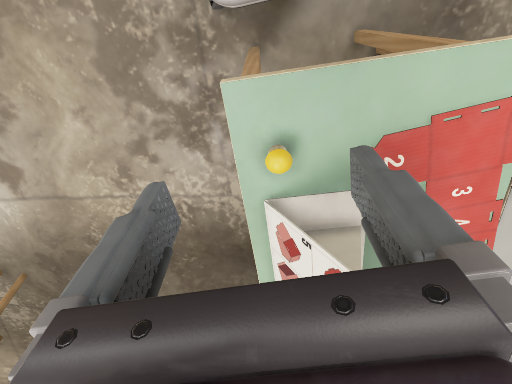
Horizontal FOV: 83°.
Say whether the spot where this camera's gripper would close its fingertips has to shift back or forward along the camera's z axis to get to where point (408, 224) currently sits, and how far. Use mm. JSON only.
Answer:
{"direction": "back", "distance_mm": 65}

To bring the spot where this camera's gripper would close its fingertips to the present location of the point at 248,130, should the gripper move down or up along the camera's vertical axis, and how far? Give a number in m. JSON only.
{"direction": "up", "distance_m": 0.099}

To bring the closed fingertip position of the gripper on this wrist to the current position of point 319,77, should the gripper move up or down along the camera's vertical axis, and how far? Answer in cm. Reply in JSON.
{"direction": "up", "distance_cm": 16.9}

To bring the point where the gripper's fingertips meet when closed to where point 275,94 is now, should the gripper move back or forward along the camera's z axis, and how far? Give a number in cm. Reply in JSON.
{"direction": "forward", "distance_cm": 29.1}

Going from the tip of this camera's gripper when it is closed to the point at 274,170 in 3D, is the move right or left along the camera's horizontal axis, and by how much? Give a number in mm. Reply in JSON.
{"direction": "right", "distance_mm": 28}

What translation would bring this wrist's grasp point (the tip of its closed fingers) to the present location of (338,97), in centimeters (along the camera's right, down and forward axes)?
(12.6, -14.4, 29.3)

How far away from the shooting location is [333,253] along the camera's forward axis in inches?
20.26

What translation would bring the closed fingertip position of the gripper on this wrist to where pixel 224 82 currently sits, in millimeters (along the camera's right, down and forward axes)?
(-49, -163, 283)

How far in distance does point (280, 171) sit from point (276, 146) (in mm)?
47

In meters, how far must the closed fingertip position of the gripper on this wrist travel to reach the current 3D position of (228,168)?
1.260

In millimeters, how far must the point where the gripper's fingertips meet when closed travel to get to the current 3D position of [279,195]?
388

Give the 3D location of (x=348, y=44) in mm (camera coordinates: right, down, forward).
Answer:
(359, -572, 1121)

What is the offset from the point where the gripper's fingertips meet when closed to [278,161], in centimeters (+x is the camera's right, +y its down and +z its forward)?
(3.3, -4.5, 29.5)

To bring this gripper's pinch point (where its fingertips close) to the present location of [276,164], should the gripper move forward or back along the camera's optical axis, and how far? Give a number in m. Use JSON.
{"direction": "forward", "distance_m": 0.297}

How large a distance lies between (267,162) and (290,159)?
0.120 feet

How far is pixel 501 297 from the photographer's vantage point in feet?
0.208

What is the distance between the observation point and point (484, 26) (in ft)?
3.567

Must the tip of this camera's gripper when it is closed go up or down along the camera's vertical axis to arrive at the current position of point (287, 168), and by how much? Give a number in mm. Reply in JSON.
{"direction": "up", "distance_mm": 35}

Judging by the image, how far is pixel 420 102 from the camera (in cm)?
44.9
